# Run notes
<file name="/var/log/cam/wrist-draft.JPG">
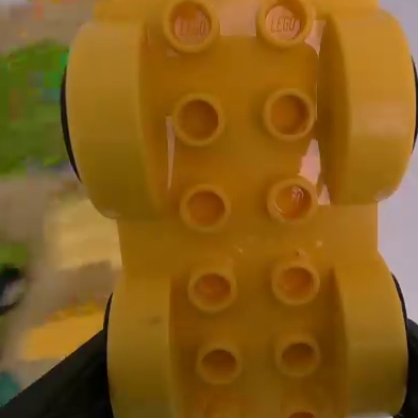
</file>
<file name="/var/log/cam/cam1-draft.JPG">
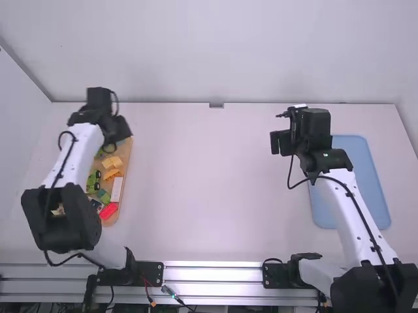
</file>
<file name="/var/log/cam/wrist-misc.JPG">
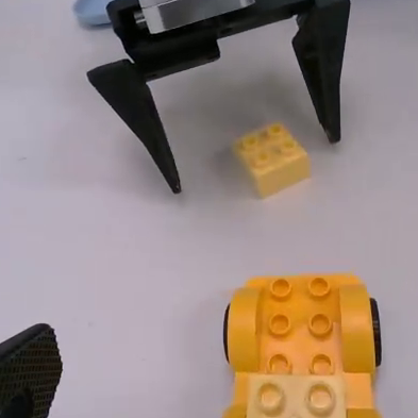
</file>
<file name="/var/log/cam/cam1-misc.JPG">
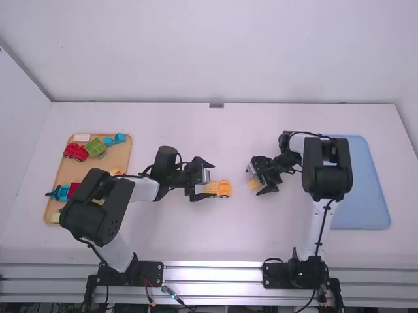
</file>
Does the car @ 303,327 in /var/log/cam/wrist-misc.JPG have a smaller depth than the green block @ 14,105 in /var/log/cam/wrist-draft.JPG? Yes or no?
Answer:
Yes
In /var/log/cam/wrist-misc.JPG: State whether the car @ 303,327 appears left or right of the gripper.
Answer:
Right
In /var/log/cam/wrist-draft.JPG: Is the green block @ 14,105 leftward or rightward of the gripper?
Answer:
Left
